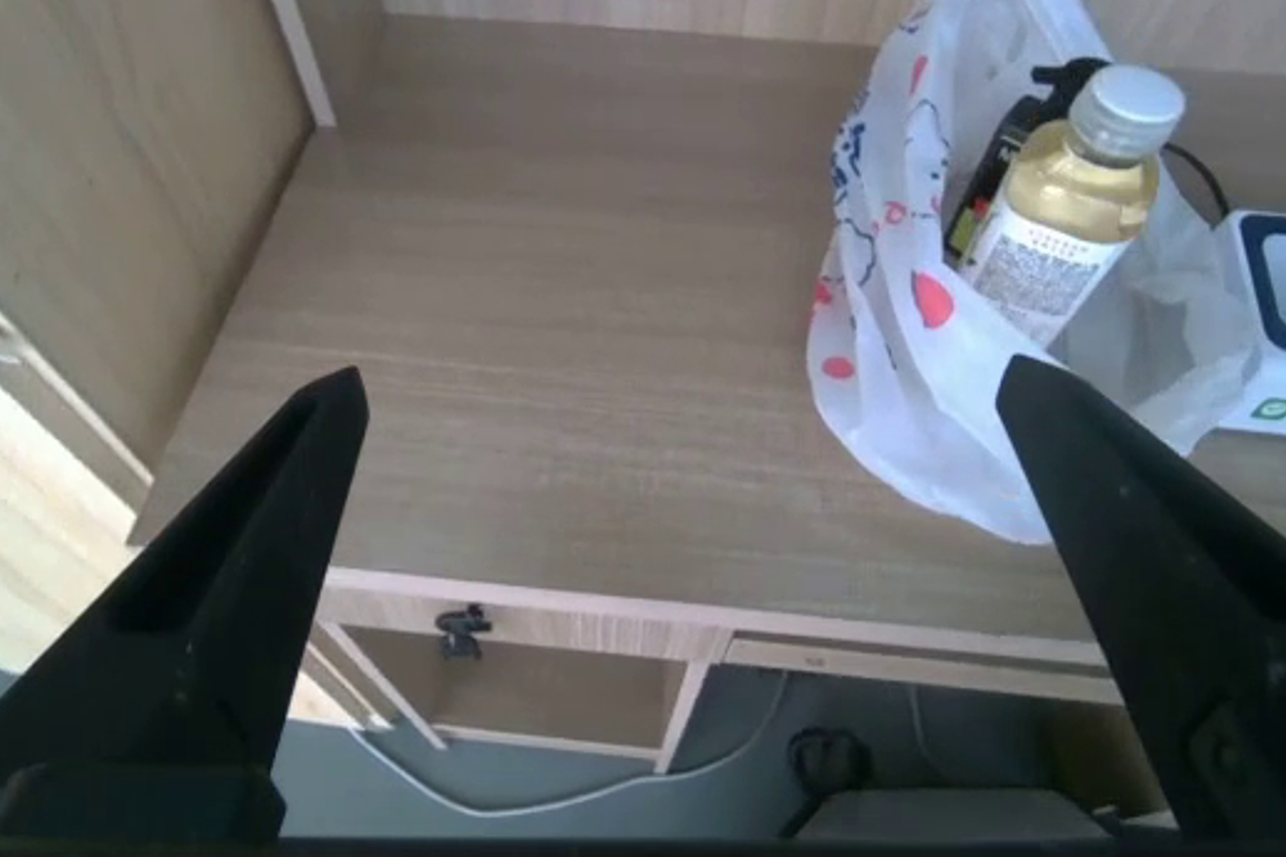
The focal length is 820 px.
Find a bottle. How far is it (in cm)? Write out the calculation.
Pixel: (1076, 199)
Edge pixels: (1024, 147), (1136, 237)
Span in pixels = √((1136 - 1024)² + (237 - 147)²) = 144 px
Physical span ≈ 6.2 cm
Distance = focal length · physical span / span in pixels = 820 · 6.2 / 144 = 35.3 cm
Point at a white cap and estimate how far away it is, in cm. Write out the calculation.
Pixel: (1125, 113)
Edge pixels: (1090, 147), (1162, 75)
Span in pixels = √((1162 - 1090)² + (147 - 75)²) = 102 px
Physical span ≈ 4.1 cm
Distance = focal length · physical span / span in pixels = 820 · 4.1 / 102 = 33.0 cm
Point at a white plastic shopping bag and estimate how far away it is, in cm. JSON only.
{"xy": [914, 344], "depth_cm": 39.4}
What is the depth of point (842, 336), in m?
0.436
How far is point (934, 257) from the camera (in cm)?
36.8
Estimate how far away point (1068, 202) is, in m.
0.355
